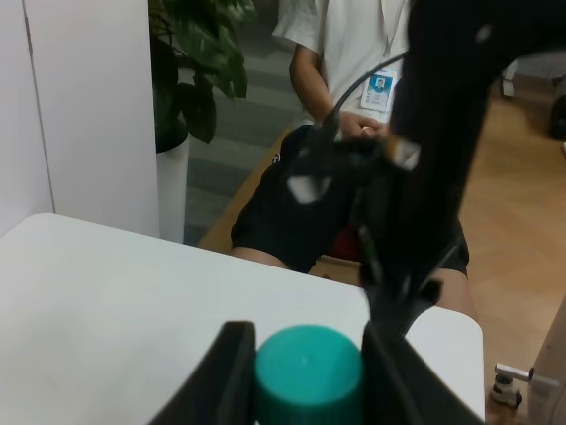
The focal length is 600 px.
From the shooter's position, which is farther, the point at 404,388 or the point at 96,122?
the point at 96,122

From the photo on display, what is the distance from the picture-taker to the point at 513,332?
1.730 m

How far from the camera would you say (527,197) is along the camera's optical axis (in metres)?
2.437

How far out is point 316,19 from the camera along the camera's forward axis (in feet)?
4.125

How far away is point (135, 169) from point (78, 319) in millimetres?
444

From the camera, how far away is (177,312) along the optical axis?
627 millimetres

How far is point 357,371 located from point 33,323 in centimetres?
55.6

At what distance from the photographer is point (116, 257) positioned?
0.696 metres

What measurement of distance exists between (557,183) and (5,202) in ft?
7.855

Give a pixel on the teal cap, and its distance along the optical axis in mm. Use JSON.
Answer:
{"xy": [308, 380], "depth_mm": 105}

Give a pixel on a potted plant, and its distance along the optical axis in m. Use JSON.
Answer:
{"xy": [191, 65], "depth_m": 1.407}

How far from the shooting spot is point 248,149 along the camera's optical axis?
2477 millimetres

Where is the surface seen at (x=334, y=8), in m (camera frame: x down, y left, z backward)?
(-0.405, -0.103, -1.201)

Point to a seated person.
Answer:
(355, 124)

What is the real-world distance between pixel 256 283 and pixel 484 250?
157.8 centimetres

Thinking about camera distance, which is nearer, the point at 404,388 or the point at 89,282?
the point at 404,388

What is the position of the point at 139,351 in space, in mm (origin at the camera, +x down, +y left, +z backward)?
(133, 138, -578)

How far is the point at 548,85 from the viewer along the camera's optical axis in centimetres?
363.1

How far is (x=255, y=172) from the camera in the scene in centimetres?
231.0

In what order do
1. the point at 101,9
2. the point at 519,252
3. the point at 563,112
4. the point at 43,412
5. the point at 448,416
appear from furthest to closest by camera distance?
the point at 563,112 → the point at 519,252 → the point at 101,9 → the point at 43,412 → the point at 448,416
